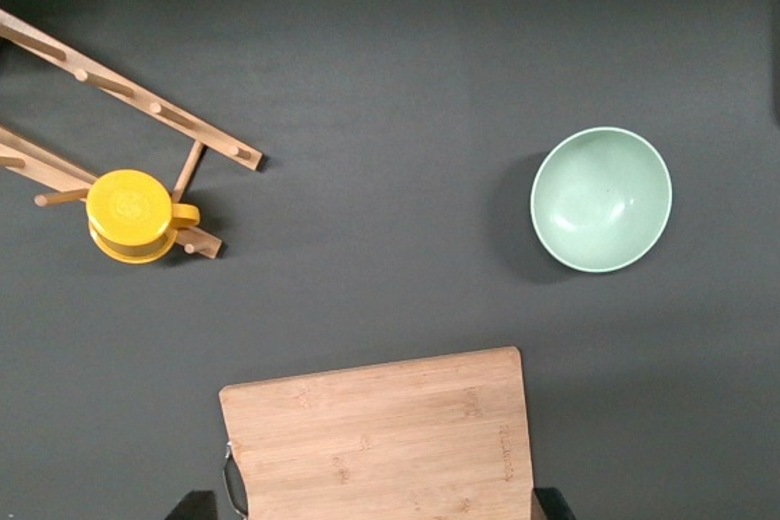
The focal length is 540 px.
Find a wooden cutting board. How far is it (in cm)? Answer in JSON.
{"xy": [388, 463], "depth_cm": 60.7}
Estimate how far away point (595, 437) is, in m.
0.615
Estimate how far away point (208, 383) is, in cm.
60.1
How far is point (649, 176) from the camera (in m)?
0.522
